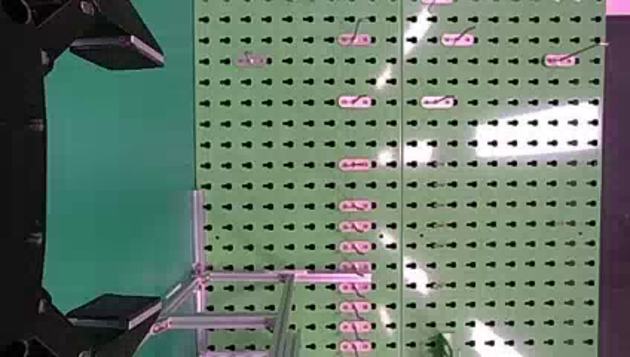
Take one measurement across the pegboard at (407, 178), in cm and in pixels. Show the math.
Real span ≈ 97.7 cm
Edges: (198, 178), (599, 178)
Span in the image = 599 - 198 = 401 px
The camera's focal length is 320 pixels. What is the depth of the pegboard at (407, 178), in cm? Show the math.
Depth = focal length × real span / span in the image = 320 × 97.7 / 401 = 78.0 cm
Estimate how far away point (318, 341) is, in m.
0.78
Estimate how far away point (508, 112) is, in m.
0.77
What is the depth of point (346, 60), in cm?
76.8
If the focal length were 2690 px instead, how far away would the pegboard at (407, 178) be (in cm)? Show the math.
Depth = focal length × real span / span in the image = 2690 × 97.7 / 401 = 655.4 cm
